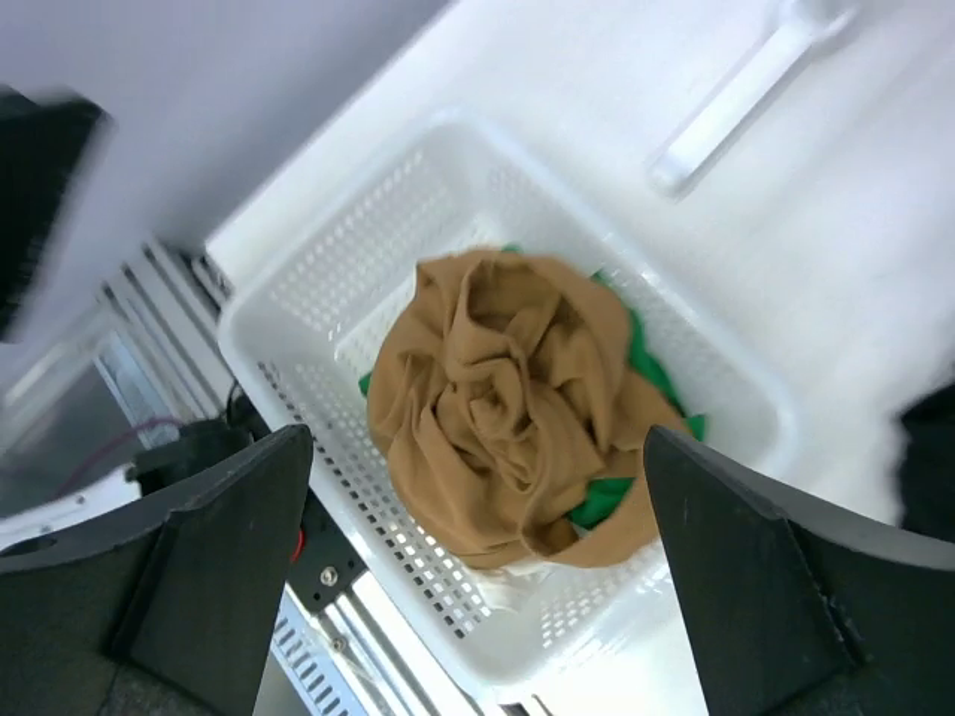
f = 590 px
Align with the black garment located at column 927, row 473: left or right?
Right
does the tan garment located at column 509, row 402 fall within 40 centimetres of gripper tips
Yes
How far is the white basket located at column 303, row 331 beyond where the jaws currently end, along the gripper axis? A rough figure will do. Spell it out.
Twenty-six centimetres
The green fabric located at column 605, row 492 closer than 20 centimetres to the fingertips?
No
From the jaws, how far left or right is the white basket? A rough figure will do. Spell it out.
Left: fifteen centimetres
